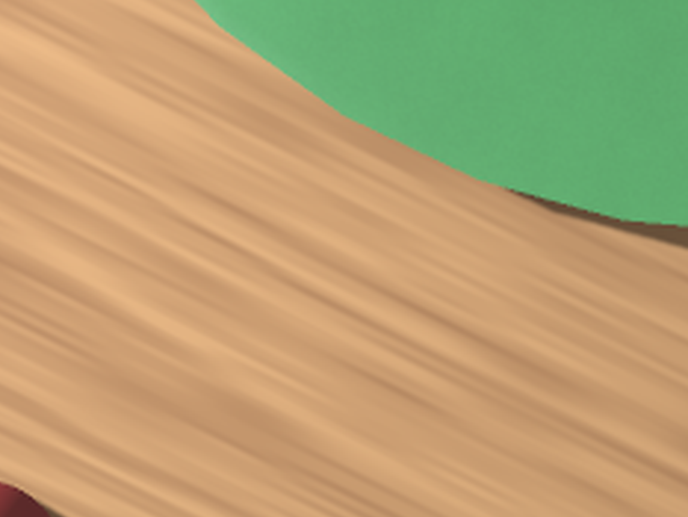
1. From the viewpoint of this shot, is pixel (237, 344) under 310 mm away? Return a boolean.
true
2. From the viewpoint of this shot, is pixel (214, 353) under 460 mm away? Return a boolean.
true
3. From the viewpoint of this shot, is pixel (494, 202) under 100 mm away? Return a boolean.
false
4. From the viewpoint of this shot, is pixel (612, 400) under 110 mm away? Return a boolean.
false
